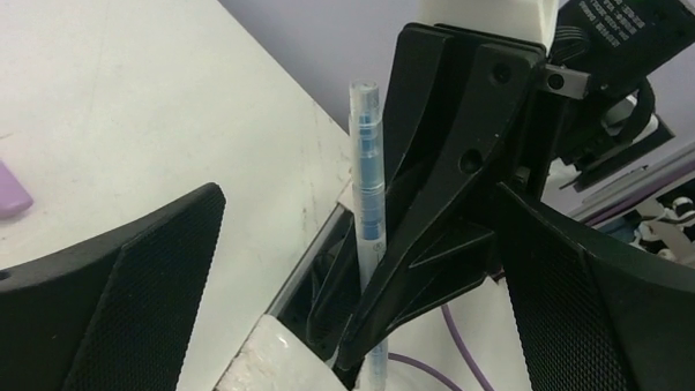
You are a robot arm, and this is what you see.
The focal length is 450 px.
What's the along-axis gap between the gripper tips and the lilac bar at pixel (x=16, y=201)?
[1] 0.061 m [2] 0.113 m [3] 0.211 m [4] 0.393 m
2
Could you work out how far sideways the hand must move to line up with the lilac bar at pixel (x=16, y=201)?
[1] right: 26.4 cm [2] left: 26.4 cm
2
